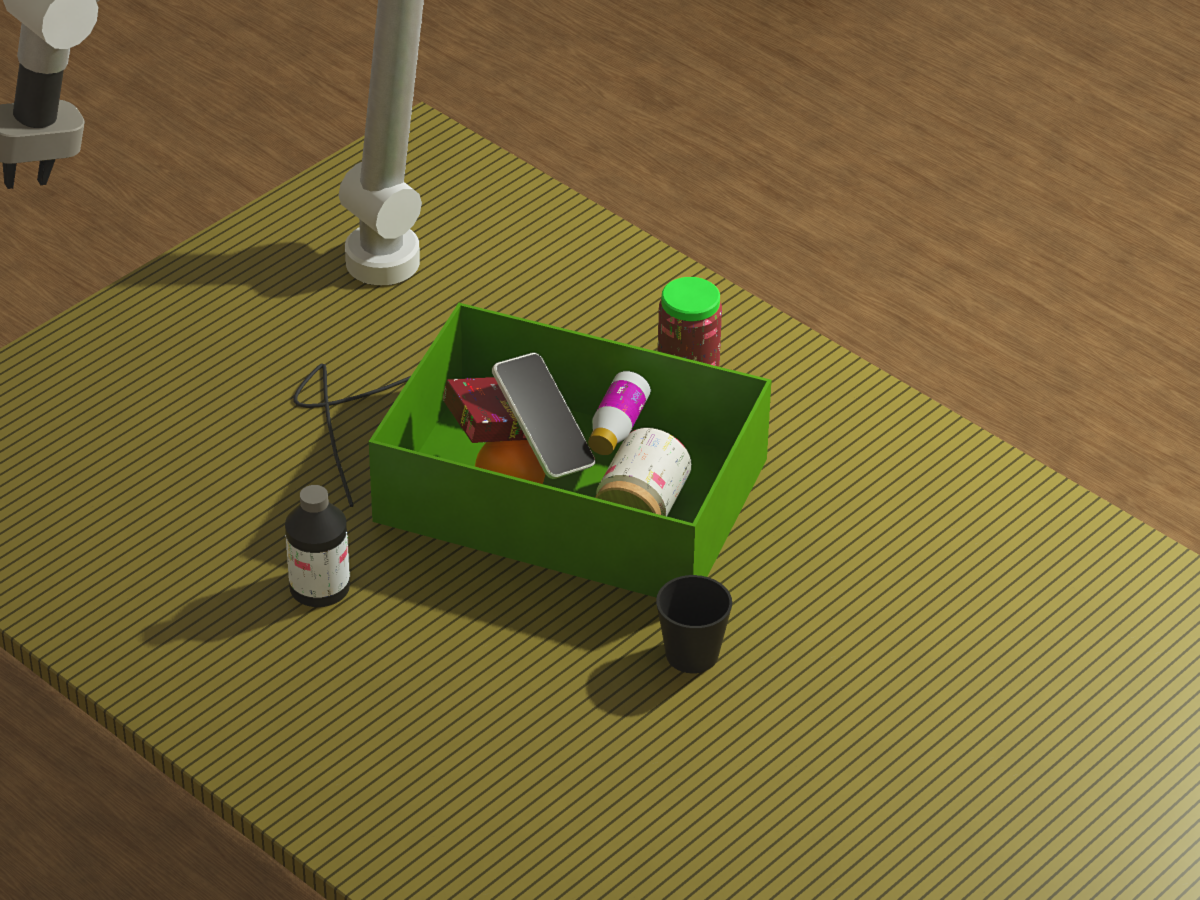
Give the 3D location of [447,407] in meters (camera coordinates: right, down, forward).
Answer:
(-0.178, -0.050, 3.847)

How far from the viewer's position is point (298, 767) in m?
3.42

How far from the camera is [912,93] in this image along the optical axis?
583.6cm

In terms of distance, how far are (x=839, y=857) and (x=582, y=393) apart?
72.9 cm

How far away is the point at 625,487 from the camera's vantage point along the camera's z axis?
3.63 m

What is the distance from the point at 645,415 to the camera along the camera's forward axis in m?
3.81

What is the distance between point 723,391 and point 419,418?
348 millimetres

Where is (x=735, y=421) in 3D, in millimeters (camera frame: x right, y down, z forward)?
(155, -32, 3764)

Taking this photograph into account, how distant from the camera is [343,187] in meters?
3.98

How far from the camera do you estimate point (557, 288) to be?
158.24 inches

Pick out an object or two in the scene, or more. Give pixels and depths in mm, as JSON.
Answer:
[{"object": "bottle", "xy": [317, 550], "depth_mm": 3544}]

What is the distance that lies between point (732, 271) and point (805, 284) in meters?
0.12

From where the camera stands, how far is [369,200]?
12.954ft

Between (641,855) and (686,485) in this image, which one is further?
(686,485)

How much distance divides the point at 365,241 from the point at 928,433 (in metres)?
0.73

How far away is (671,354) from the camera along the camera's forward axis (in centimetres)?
386.1

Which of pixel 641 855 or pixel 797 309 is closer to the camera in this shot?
pixel 641 855
